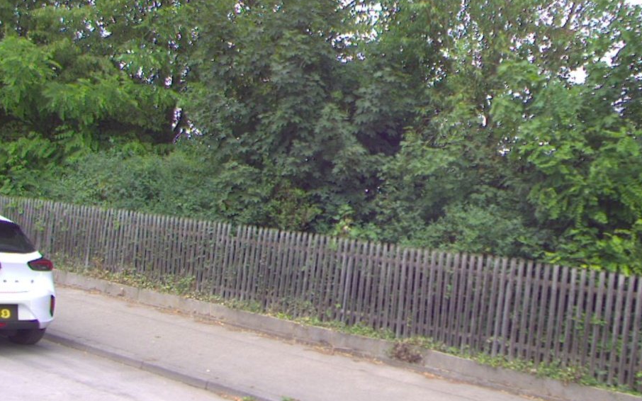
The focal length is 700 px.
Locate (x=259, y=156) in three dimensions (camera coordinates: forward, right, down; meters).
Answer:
(11.58, -0.96, -0.67)

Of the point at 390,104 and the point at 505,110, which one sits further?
the point at 390,104

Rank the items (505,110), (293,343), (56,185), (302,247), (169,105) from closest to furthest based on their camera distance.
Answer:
(505,110)
(293,343)
(302,247)
(56,185)
(169,105)

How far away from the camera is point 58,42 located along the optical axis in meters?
16.2

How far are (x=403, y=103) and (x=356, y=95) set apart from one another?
782 mm

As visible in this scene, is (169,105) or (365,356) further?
(169,105)

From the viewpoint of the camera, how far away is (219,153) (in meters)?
12.3

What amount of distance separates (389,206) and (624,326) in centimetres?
364

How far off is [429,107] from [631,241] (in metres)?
5.28

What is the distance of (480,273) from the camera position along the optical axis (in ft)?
27.2

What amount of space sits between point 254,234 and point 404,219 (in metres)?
2.40

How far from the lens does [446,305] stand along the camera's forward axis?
337 inches

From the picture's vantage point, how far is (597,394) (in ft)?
23.5

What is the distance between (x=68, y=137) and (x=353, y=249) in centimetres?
755

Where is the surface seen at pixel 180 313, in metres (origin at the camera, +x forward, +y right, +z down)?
(11.13, -2.17, 1.71)

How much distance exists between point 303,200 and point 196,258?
202 centimetres

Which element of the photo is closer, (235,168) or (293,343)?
(293,343)

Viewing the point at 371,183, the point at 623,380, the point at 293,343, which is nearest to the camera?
the point at 623,380

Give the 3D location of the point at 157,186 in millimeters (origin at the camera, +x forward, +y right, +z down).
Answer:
(12876, -2859, -211)

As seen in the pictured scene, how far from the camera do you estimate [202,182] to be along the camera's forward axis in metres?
13.4

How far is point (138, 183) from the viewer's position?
42.5 ft

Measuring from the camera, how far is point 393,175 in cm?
969

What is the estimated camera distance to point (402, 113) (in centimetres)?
1154
